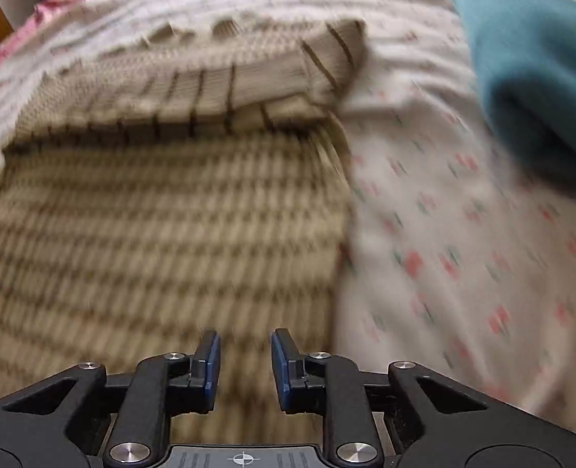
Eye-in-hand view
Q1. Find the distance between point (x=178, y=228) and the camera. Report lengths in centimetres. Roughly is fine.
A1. 24 centimetres

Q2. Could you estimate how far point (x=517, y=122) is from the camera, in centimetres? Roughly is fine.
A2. 20 centimetres

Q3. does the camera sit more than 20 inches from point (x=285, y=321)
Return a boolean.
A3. false

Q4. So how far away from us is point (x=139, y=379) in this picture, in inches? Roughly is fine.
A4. 3 inches

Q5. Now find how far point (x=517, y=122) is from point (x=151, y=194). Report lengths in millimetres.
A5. 253 millimetres

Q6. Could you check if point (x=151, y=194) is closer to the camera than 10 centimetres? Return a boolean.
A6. false

